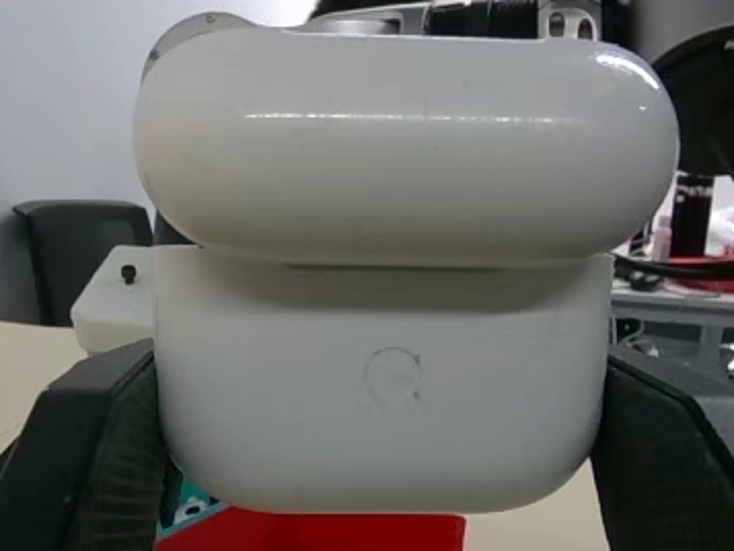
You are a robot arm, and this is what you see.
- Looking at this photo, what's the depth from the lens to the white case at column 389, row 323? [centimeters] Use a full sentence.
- Along the camera's viewing axis, the white case at column 389, row 323 is 8.5 centimeters out.
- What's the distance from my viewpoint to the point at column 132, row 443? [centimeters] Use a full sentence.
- The z-distance from the camera to the point at column 132, row 443 is 8.0 centimeters.
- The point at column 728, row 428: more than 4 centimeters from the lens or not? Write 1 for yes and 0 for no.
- 1
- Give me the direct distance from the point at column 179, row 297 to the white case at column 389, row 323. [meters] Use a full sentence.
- In the real scene, the point at column 179, row 297 and the white case at column 389, row 323 are separated by 0.022 meters, point to point.
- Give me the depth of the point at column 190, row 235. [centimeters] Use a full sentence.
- In this image, the depth of the point at column 190, row 235 is roughly 7.9 centimeters.
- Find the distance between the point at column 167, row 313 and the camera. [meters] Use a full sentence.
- Relative to the camera, the point at column 167, row 313 sits at a depth of 0.087 meters.
